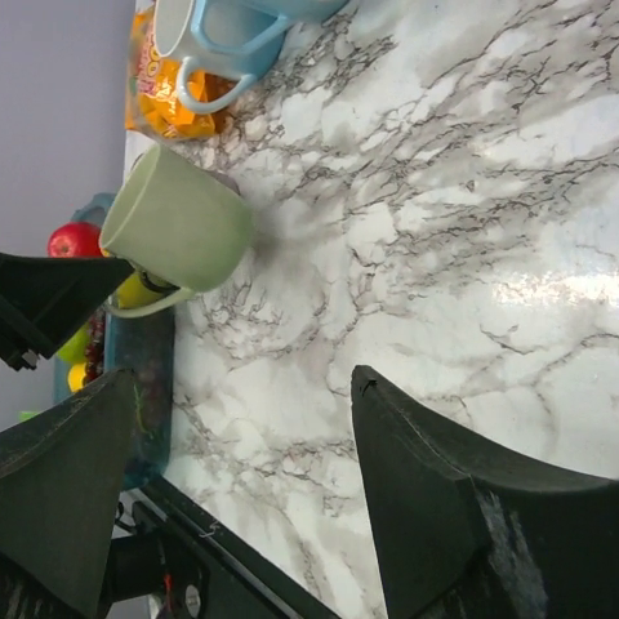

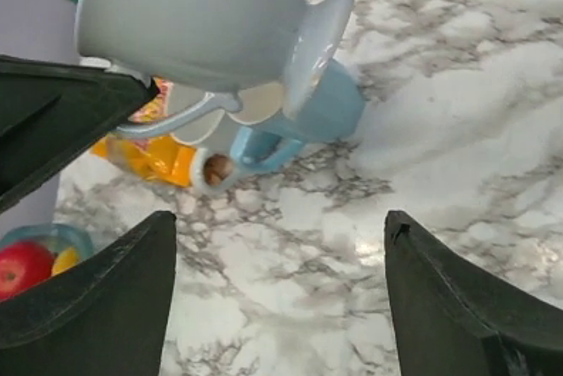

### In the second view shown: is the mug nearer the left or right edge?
Left.

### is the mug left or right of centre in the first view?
Left.

